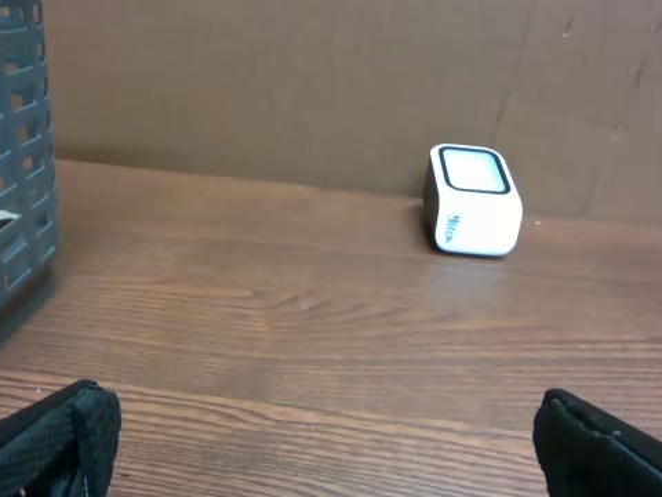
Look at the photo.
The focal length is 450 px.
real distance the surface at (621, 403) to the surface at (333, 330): 22.0 centimetres
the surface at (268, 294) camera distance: 40.3 centimetres
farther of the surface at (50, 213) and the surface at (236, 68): the surface at (236, 68)
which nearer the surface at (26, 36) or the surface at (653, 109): the surface at (26, 36)
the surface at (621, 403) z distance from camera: 33.0 centimetres
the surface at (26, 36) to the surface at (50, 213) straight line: 12.3 centimetres
